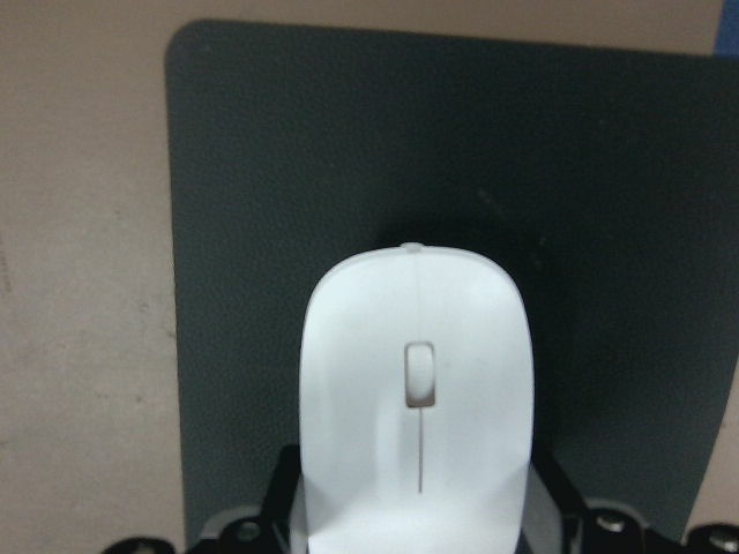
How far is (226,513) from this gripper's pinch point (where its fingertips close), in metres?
0.062

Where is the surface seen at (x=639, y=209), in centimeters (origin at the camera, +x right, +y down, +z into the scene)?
(7.0, -1.8, 14.0)

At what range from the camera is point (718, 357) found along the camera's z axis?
0.153 meters

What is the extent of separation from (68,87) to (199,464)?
11.2 centimetres

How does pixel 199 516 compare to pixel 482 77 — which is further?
pixel 199 516

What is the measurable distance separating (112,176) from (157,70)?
29 mm

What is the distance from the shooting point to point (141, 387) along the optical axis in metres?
0.157

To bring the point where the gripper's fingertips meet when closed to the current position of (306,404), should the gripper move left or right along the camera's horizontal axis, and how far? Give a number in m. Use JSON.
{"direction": "left", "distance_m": 0.028}

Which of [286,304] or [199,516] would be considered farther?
[199,516]

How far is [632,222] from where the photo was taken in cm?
14.1

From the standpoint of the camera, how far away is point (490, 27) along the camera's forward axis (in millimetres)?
127

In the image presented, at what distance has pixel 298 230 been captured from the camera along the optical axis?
142 mm

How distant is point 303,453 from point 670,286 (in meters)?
0.108

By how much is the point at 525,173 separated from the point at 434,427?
6.8cm

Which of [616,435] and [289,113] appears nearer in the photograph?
[289,113]

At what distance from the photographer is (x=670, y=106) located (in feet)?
0.432

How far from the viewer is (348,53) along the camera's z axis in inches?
5.07

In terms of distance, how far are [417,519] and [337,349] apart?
0.049 m

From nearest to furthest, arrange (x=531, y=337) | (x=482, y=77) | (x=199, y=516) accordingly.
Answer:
1. (x=482, y=77)
2. (x=531, y=337)
3. (x=199, y=516)

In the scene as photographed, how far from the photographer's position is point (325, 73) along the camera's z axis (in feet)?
0.427

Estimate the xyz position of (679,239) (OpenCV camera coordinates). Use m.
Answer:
(0.082, -0.010, 0.142)

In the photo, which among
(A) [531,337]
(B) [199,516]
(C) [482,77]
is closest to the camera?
(C) [482,77]

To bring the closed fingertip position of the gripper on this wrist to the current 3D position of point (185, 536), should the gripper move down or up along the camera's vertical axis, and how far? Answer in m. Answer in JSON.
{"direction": "down", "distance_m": 0.026}

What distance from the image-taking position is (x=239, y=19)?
12.7 cm

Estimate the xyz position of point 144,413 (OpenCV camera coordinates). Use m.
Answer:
(-0.068, 0.040, 0.160)

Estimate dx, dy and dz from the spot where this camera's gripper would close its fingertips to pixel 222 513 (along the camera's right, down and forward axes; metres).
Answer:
(-0.060, 0.017, 0.010)

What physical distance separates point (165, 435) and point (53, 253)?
62mm
